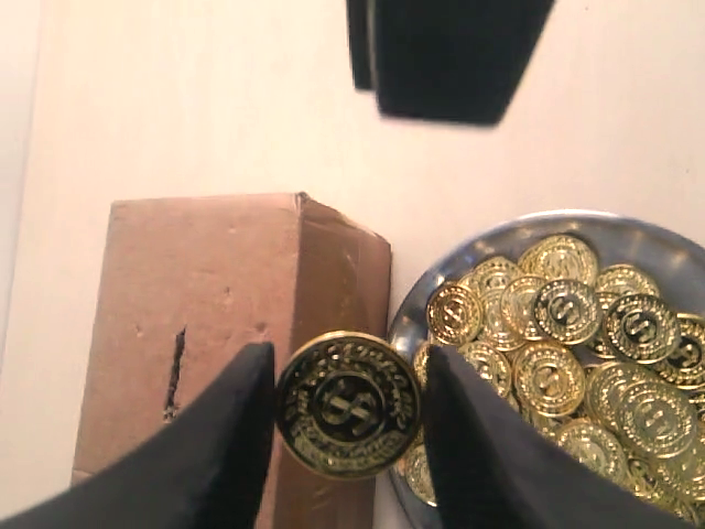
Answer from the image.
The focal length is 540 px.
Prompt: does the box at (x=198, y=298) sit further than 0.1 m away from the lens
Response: yes

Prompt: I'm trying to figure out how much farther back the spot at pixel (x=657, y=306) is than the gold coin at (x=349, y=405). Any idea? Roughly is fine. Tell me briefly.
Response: My estimate is 0.16 m.

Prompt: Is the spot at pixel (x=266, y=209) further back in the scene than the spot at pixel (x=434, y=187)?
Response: no

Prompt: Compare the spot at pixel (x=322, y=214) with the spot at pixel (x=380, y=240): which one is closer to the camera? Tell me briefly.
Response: The spot at pixel (x=322, y=214) is closer to the camera.

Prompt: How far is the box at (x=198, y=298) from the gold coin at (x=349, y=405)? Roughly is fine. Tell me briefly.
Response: Roughly 0.18 m in a straight line.

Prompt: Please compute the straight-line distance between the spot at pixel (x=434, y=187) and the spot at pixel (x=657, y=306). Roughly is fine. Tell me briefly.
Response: Roughly 0.14 m.

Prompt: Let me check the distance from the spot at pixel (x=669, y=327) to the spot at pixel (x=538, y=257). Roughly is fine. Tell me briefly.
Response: approx 0.07 m

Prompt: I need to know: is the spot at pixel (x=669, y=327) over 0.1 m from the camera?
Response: yes

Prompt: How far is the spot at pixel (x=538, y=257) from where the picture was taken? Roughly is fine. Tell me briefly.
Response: Depth: 0.30 m.

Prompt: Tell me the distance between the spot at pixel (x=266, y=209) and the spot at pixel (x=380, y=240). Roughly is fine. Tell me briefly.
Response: Approximately 0.09 m.

